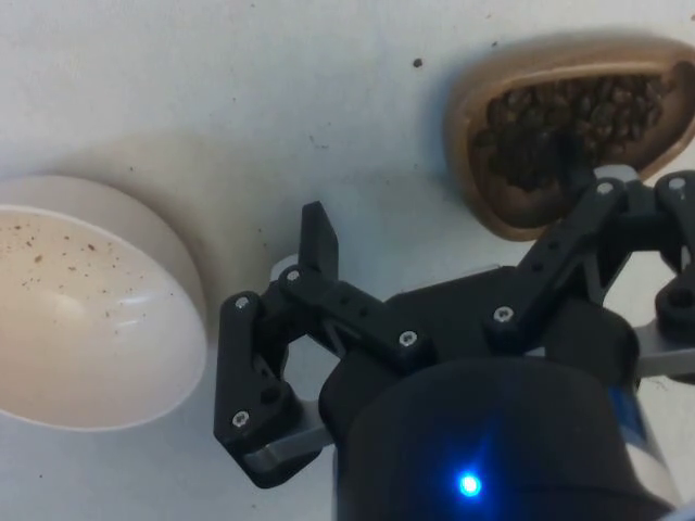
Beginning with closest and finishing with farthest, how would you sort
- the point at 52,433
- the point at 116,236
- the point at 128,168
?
1. the point at 116,236
2. the point at 128,168
3. the point at 52,433

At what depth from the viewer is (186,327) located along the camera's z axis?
294mm

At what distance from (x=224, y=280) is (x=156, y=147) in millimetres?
73

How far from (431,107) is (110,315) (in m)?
0.181

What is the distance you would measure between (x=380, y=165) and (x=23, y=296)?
0.575 ft

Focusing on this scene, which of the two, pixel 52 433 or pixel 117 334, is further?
pixel 52 433

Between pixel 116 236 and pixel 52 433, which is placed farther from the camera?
pixel 52 433

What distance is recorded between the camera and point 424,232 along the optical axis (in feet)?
0.967

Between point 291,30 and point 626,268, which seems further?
point 626,268

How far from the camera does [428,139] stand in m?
0.265

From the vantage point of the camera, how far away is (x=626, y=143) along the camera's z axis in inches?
10.02

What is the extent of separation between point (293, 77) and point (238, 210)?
0.066 meters

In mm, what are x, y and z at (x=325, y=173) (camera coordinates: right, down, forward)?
(-10, -41, 276)

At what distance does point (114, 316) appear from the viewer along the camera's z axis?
0.320m

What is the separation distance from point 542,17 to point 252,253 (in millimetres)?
155

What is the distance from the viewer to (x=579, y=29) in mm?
237

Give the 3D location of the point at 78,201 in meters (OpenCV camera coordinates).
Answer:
(-0.096, -0.025, 0.235)

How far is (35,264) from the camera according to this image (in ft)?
0.994

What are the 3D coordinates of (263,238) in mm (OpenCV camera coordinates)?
(-39, -15, 298)

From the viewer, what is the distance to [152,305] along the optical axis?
12.45 inches

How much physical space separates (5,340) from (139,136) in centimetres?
11.5

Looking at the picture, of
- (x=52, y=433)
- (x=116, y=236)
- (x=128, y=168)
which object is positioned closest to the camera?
(x=116, y=236)

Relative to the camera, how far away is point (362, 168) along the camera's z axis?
27.5cm
